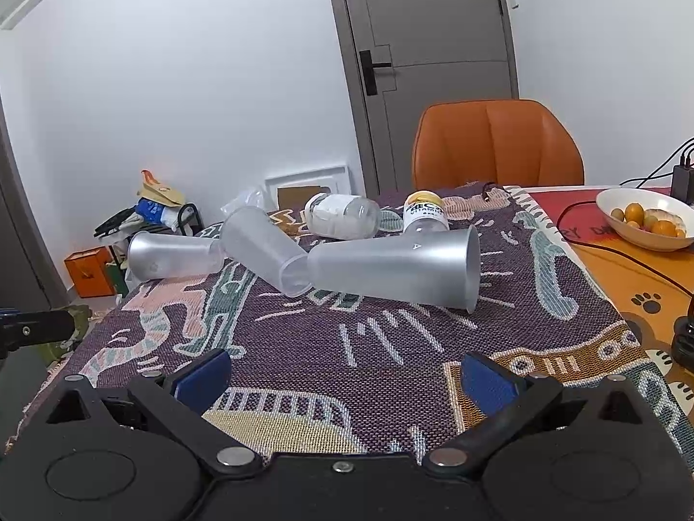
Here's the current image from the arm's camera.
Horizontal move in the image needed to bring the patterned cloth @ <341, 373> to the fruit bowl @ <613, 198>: right.
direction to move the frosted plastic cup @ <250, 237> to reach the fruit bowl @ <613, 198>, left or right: right
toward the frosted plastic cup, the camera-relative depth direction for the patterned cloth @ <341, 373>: farther
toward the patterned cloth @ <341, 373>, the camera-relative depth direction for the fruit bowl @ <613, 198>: closer
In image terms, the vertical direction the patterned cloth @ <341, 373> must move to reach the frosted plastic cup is up.
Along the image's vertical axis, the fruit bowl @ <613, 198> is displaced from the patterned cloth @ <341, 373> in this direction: up.
